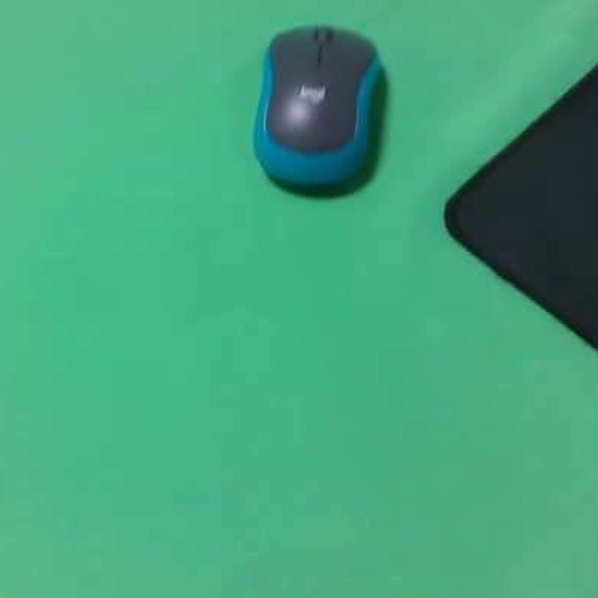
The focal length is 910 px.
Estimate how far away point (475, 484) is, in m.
0.381
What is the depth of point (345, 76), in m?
0.436
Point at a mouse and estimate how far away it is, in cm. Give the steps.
Pixel: (321, 68)
Endpoints: (259, 97), (369, 115)
Size in the image = √((369 − 259)² + (115 − 97)²) = 111 px
Real size ≈ 5.3 cm
Distance = focal length × real size / size in the image = 910 × 5.3 / 111 = 43.5 cm
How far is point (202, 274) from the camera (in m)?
0.430
